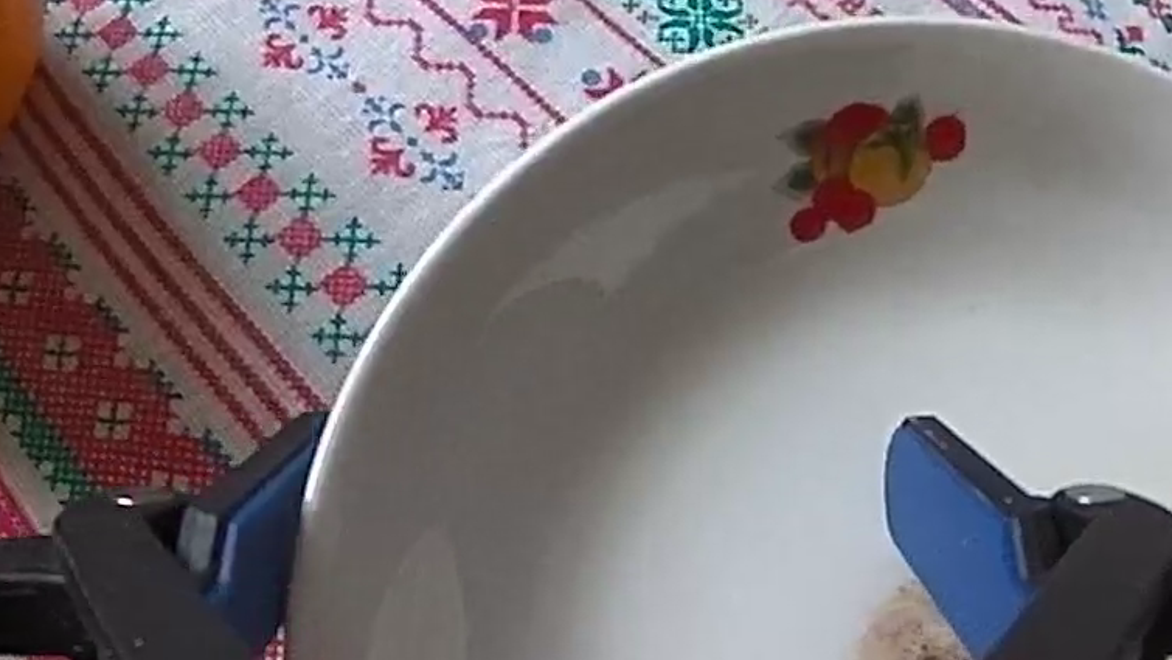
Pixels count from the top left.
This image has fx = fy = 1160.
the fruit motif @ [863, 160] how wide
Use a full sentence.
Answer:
A grasp on the fruit motif @ [863, 160] requires a jaw opening of about 0.7 in.
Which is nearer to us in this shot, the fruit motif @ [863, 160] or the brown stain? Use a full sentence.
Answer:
When the fruit motif @ [863, 160] and the brown stain are compared by distance to the camera, the closer is the brown stain.
